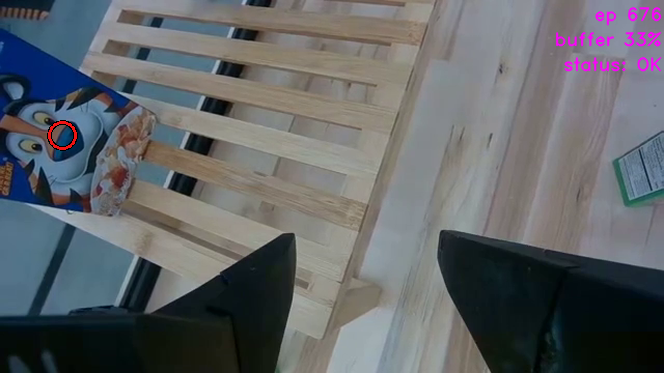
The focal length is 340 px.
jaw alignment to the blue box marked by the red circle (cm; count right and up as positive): -15.3, 2.3
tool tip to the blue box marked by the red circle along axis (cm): 7.6
